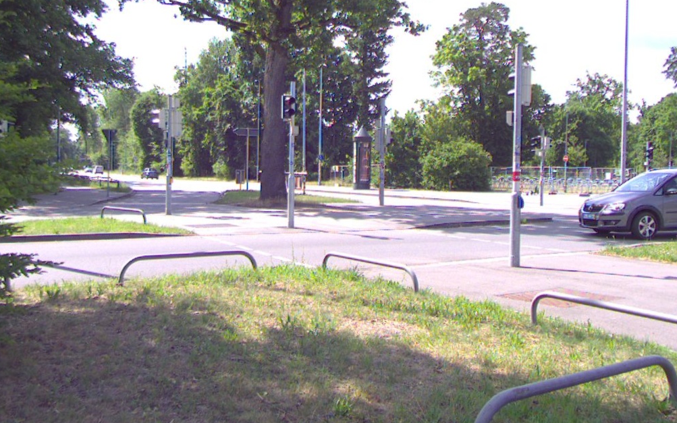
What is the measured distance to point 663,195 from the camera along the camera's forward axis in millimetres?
16458

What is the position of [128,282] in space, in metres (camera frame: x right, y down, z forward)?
(-2.34, 0.76, 7.25)

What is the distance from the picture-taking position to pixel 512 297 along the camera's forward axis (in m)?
7.72

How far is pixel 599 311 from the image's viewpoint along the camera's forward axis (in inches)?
282

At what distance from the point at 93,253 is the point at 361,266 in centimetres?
430

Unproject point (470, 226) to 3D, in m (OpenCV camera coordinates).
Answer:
(3.32, 0.34, 17.43)

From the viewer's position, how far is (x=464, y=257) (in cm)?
1154

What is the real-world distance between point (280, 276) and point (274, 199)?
1559cm

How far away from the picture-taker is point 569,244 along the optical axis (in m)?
13.7

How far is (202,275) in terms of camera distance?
795 centimetres

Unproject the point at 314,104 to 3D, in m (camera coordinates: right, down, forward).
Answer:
(-2.82, -11.94, 76.78)

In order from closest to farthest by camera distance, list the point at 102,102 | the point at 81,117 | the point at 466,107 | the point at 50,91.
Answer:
the point at 50,91 < the point at 102,102 < the point at 81,117 < the point at 466,107

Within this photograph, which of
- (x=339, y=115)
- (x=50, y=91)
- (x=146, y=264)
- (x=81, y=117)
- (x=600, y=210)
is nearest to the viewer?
(x=146, y=264)

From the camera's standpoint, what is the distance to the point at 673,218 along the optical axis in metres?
16.6

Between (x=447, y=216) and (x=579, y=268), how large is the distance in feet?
27.6

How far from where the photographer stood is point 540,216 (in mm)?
20837

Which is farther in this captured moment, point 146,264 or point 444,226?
point 444,226

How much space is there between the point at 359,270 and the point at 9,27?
27.2 m

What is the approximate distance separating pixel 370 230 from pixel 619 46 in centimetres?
1840

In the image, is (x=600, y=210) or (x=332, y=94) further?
(x=332, y=94)

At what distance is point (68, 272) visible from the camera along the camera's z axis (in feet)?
25.6

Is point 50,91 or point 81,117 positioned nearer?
point 50,91

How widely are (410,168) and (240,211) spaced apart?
136ft
